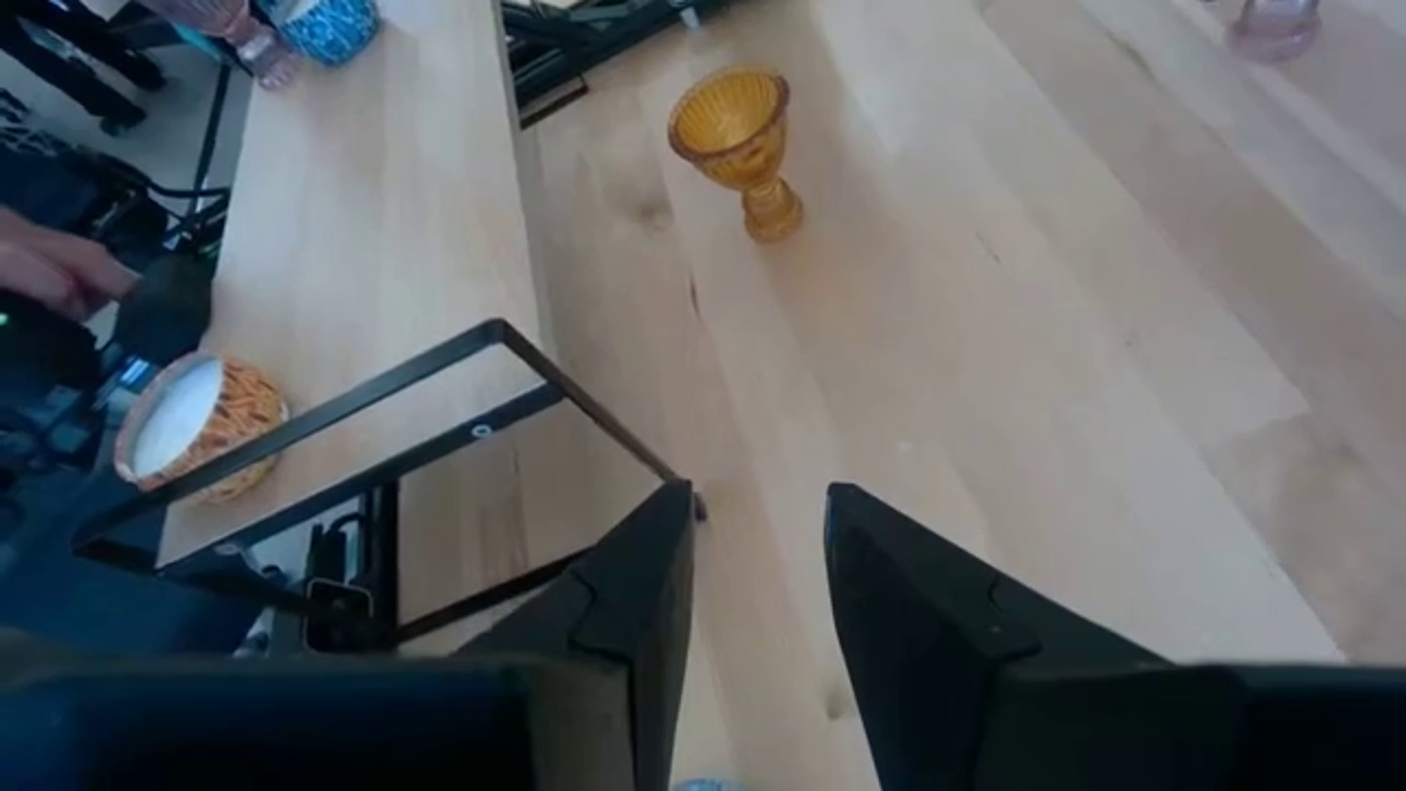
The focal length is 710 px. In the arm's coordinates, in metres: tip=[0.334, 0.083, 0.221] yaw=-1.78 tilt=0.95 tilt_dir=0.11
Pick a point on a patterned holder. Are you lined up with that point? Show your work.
Patterned holder: pixel (247, 409)
Spot straight below the gripper: (951, 696)
Offset right in the image ≈ -0.238 m
Offset up in the image ≈ 0.100 m
Image right, in the arm's axes = (cos(yaw), sin(yaw)) = (cos(-1.78), sin(-1.78)) = (-0.208, -0.978)
Image up, in the arm's axes = (-sin(yaw), cos(yaw)) = (0.978, -0.208)
Move = offset right × image right + offset up × image up = -0.238 × (-0.208, -0.978) + 0.100 × (0.978, -0.208) = (0.147, 0.212) m
Target = tip + move = (0.334, 0.083) + (0.147, 0.212) = (0.481, 0.295) m
Length of the move = √(0.147² + 0.212²) = 0.258 m
Lined up (within 0.02 m)? 0.258 ≥ 0.02, so no
